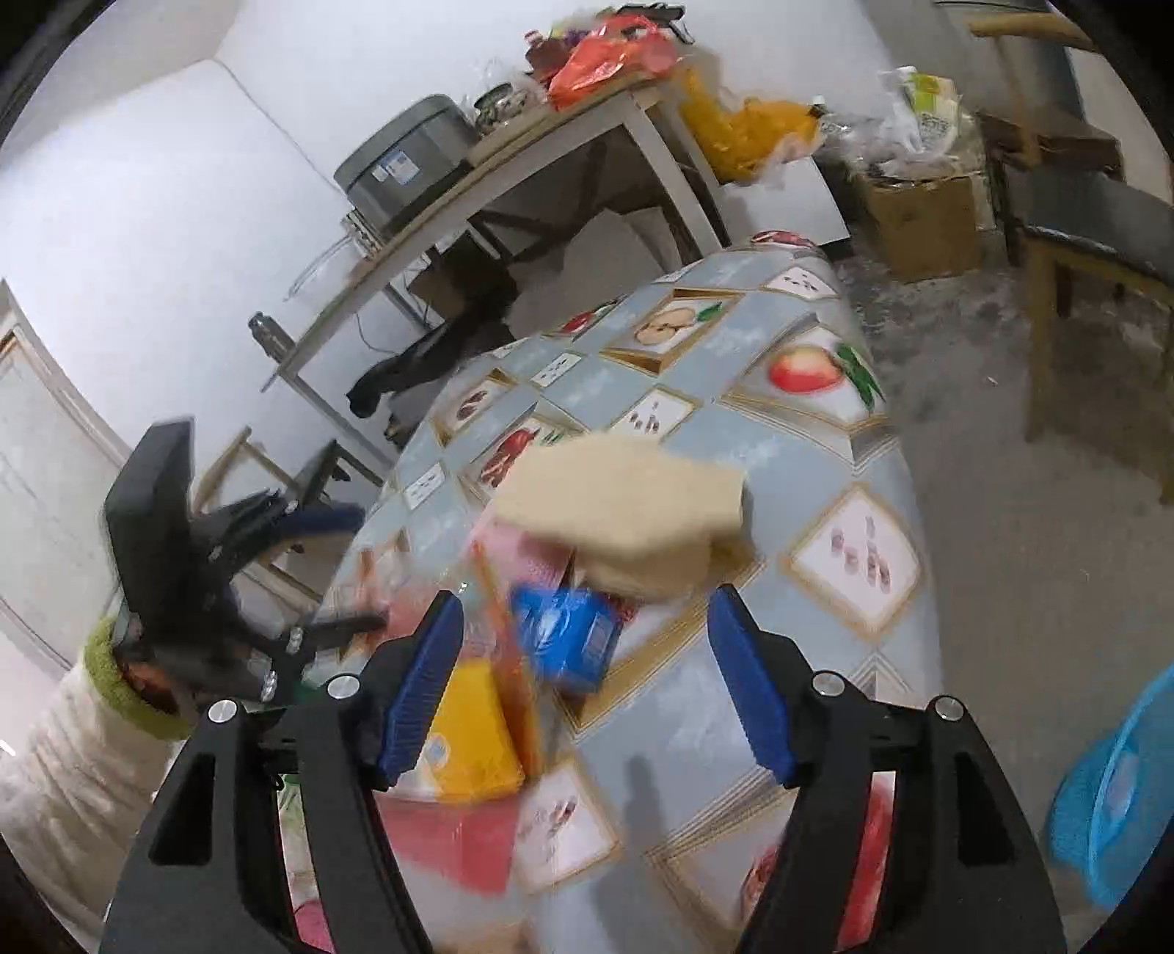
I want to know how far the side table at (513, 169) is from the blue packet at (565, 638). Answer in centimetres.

about 63.7 cm

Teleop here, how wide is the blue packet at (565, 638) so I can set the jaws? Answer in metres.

about 0.055 m

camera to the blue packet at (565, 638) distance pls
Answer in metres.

about 0.218 m

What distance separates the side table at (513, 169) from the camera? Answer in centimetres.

about 54.2 cm

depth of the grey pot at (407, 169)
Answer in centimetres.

about 60.2 cm

